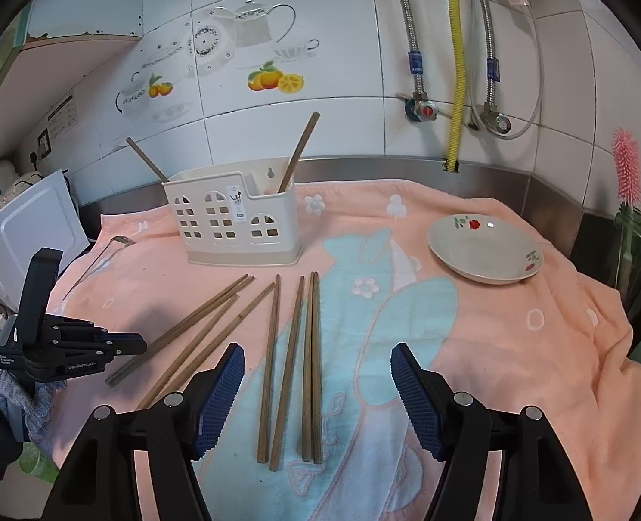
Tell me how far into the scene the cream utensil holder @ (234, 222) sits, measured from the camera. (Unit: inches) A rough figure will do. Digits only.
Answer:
13
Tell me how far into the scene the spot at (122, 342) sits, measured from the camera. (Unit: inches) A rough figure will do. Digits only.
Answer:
8
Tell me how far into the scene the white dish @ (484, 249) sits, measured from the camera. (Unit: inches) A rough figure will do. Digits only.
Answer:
14
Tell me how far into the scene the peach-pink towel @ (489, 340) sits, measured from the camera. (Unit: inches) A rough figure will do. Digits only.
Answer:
9
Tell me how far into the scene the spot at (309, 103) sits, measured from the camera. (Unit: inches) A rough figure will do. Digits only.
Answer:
16
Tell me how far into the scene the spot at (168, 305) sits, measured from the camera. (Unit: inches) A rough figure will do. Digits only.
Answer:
12
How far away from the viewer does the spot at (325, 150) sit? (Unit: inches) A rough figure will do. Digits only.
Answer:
18
